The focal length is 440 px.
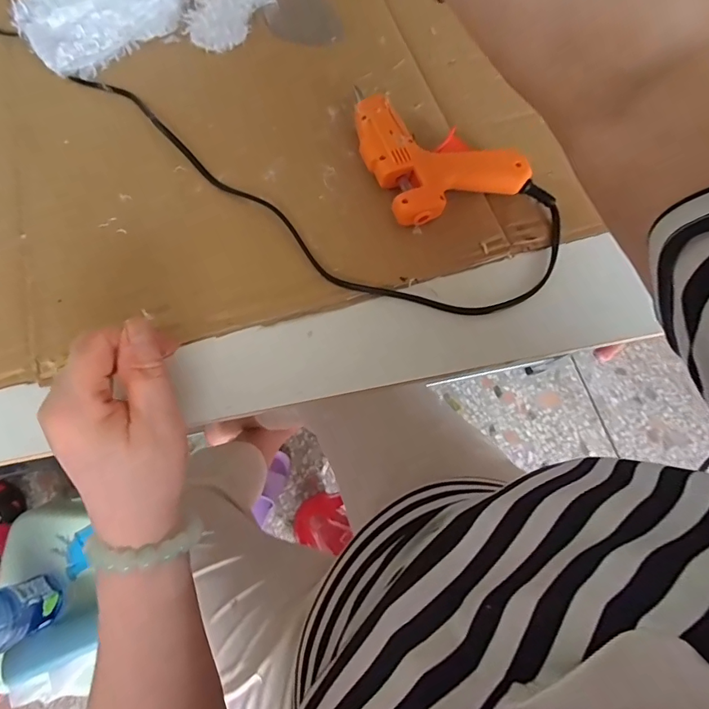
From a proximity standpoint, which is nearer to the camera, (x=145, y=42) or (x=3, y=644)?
(x=145, y=42)

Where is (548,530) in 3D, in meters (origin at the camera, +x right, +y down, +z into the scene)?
(0.089, 0.079, 0.225)

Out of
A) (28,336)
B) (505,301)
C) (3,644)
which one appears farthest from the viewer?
(3,644)

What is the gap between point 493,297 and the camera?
1.103 feet

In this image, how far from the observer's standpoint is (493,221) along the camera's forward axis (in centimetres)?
34.3

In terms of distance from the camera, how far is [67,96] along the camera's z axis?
0.325m

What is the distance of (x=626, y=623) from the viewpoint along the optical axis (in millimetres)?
183

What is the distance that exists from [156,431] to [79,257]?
0.548 ft

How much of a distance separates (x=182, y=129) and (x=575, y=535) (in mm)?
380

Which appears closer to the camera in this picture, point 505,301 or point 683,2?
point 683,2

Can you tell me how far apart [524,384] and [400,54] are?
90.8cm

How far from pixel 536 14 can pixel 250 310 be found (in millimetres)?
236

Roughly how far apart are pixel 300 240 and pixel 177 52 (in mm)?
229

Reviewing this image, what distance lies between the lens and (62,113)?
320 mm

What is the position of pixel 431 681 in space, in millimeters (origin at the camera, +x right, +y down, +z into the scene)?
(31, 137, 208)

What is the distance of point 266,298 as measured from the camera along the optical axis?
31.5 centimetres

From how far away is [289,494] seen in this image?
1.012 m

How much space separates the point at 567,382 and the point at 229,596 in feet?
3.161

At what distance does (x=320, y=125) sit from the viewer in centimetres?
35.2

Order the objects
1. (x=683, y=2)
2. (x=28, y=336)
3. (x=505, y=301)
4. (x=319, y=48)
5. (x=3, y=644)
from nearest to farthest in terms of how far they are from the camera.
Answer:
(x=683, y=2) → (x=28, y=336) → (x=505, y=301) → (x=319, y=48) → (x=3, y=644)

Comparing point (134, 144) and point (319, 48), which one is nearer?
point (134, 144)

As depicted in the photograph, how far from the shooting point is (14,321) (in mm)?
276

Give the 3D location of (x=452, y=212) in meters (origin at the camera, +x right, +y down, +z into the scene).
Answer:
(0.074, -0.113, 0.339)
